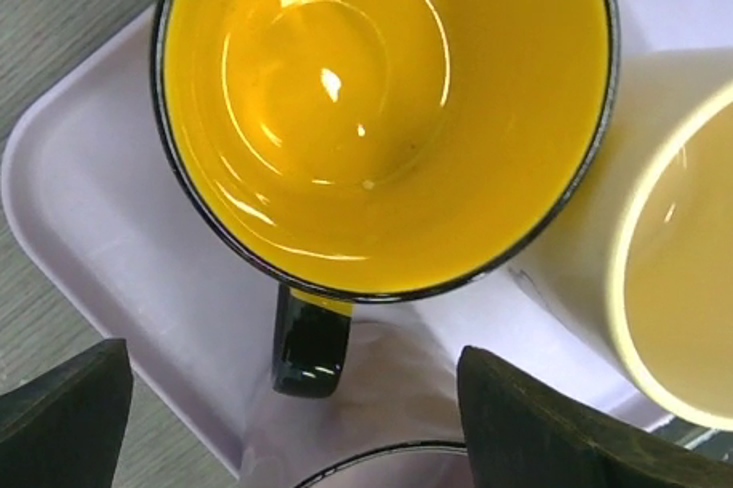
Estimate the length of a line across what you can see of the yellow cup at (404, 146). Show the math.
Real size ≈ 8.4 cm
Opposite edges: (167, 146), (596, 146)
Apparent size = 596 - 167 = 429 px
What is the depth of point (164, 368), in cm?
22.4
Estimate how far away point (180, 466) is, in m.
0.242
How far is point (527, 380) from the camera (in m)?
0.117
